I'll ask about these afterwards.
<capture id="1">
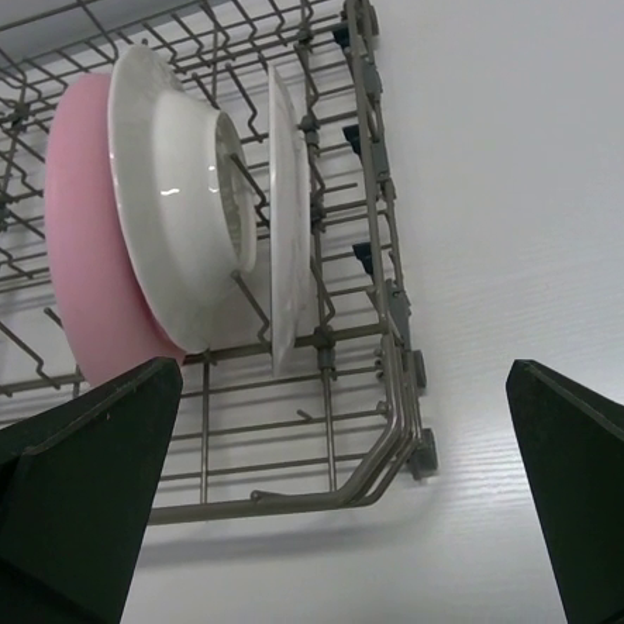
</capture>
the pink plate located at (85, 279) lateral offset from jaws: 12.3 cm left
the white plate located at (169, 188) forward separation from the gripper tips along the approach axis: 14.7 cm
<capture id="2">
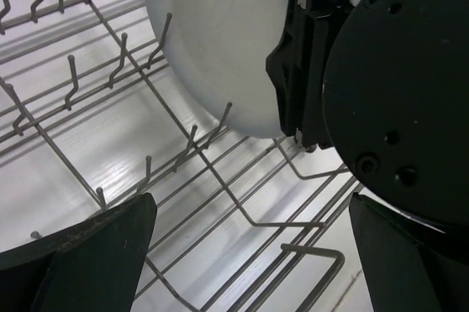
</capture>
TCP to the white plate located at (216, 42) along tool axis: 18.2 cm
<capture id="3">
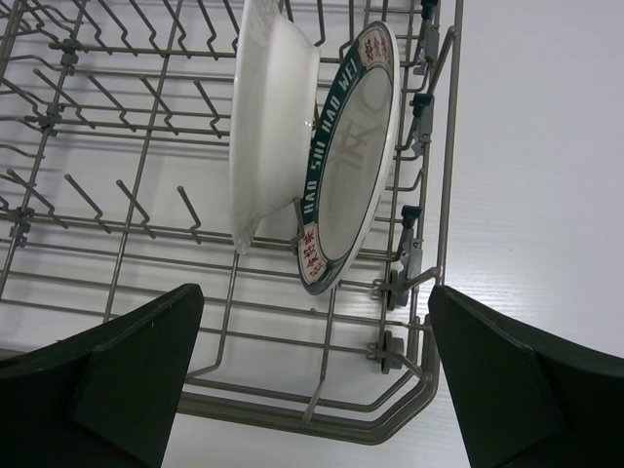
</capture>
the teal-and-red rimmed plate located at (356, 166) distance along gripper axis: 11.6 cm
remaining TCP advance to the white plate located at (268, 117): 10.2 cm
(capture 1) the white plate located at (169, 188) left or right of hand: left
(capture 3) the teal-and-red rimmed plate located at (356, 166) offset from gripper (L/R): 2.8 cm right
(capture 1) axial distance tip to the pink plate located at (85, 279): 9.9 cm
